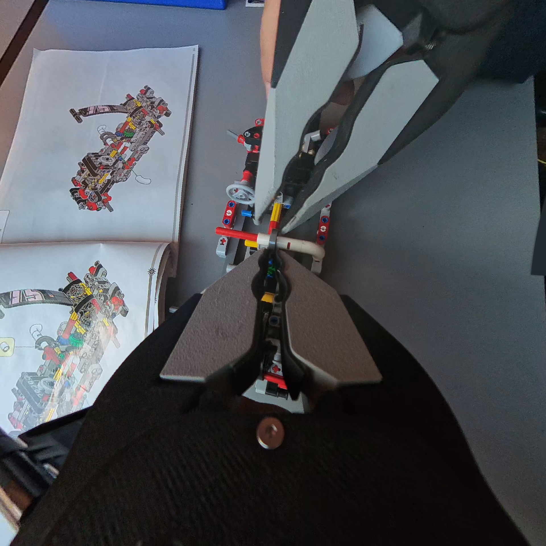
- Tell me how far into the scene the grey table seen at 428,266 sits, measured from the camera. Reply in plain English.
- The z-distance from the camera to the grey table seen at 428,266 is 19.5 cm.
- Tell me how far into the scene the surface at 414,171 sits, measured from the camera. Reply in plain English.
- The z-distance from the camera to the surface at 414,171 is 21.5 cm.
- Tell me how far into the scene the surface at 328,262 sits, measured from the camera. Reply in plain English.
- The z-distance from the camera to the surface at 328,262 is 20.1 cm.
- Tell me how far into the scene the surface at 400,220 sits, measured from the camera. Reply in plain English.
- The z-distance from the camera to the surface at 400,220 is 20.6 cm.
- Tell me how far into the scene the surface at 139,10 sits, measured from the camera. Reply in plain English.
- The z-distance from the camera to the surface at 139,10 is 28.5 cm.
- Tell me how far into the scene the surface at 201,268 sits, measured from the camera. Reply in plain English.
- The z-distance from the camera to the surface at 201,268 is 20.7 cm.
